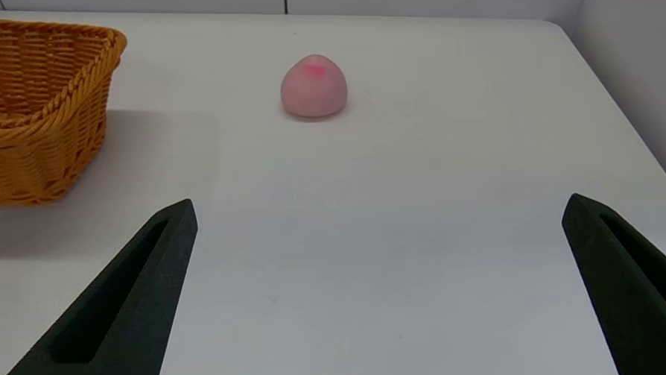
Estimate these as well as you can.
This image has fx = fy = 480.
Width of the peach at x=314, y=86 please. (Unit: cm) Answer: 6.3 centimetres
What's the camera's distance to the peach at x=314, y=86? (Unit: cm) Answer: 45.2 centimetres
